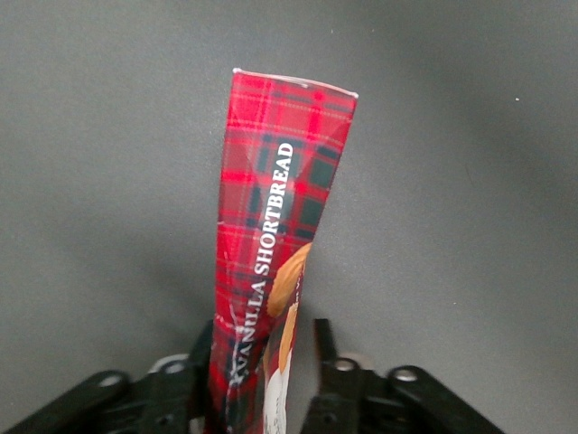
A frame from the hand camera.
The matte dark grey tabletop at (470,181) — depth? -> 227 mm
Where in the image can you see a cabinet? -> Cabinet not visible
